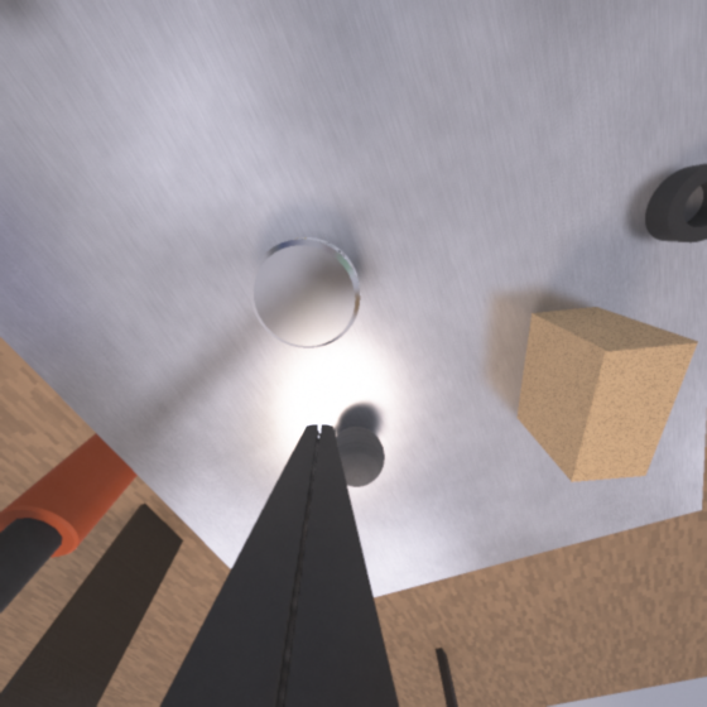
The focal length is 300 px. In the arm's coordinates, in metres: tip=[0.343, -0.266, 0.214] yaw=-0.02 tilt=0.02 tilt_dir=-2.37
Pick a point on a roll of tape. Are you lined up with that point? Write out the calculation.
Roll of tape: pixel (672, 205)
Spot straight below the gripper: (334, 330)
Gap right in the picture ≈ 0.245 m
Gap up in the picture ≈ 0.097 m
Picture right, in the arm's axes = (cos(yaw), sin(yaw)) = (cos(-0.02), sin(-0.02)) = (1.000, -0.020)
Picture up, in the arm's axes = (-sin(yaw), cos(yaw)) = (0.020, 1.000)
Move = gap right × picture right + gap up × picture up = 0.245 × (1.000, -0.020) + 0.097 × (0.020, 1.000) = (0.247, 0.092) m
Goal = tip + move = (0.343, -0.266) + (0.247, 0.092) = (0.590, -0.174) m
Length of the move = √(0.247² + 0.092²) = 0.264 m
Lined up (within 0.02 m)? 0.264 ≥ 0.02, so no
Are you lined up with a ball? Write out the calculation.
Ball: pixel (360, 456)
Spot straight below the gripper: (334, 330)
Gap right in the picture ≈ 0.024 m
Gap up in the picture ≈ -0.115 m
Picture right, in the arm's axes = (cos(yaw), sin(yaw)) = (cos(-0.02), sin(-0.02)) = (1.000, -0.020)
Picture up, in the arm's axes = (-sin(yaw), cos(yaw)) = (0.020, 1.000)
Move = gap right × picture right + gap up × picture up = 0.024 × (1.000, -0.020) + (-0.115) × (0.020, 1.000) = (0.022, -0.115) m
Goal = tip + move = (0.343, -0.266) + (0.022, -0.115) = (0.365, -0.381) m
Length of the move = √(0.022² + (-0.115)²) = 0.117 m
Lined up (within 0.02 m)? 0.117 ≥ 0.02, so no
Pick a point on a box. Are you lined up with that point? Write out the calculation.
Box: pixel (600, 390)
Spot straight below the gripper: (334, 330)
Gap right in the picture ≈ 0.182 m
Gap up in the picture ≈ -0.020 m
Picture right, in the arm's axes = (cos(yaw), sin(yaw)) = (cos(-0.02), sin(-0.02)) = (1.000, -0.020)
Picture up, in the arm's axes = (-sin(yaw), cos(yaw)) = (0.020, 1.000)
Move = gap right × picture right + gap up × picture up = 0.182 × (1.000, -0.020) + (-0.020) × (0.020, 1.000) = (0.182, -0.024) m
Goal = tip + move = (0.343, -0.266) + (0.182, -0.024) = (0.525, -0.290) m
Length of the move = √(0.182² + (-0.024)²) = 0.184 m
Lined up (within 0.02 m)? 0.184 ≥ 0.02, so no
